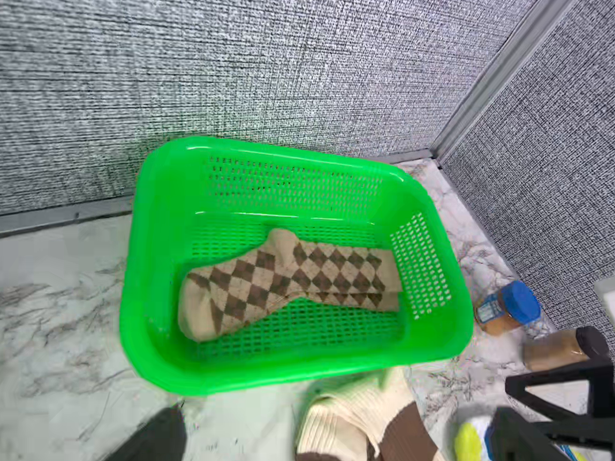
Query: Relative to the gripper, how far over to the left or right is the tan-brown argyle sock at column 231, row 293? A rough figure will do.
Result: left: 0.11 m
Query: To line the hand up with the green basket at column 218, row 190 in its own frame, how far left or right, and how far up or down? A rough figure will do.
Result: left: 0.14 m, down: 0.04 m
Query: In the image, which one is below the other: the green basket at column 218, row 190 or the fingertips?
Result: the fingertips
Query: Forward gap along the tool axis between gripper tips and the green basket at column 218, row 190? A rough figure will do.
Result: 0.33 m
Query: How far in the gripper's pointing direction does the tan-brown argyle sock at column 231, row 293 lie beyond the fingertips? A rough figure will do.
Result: 0.24 m
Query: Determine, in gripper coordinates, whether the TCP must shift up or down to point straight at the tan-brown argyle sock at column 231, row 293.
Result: down
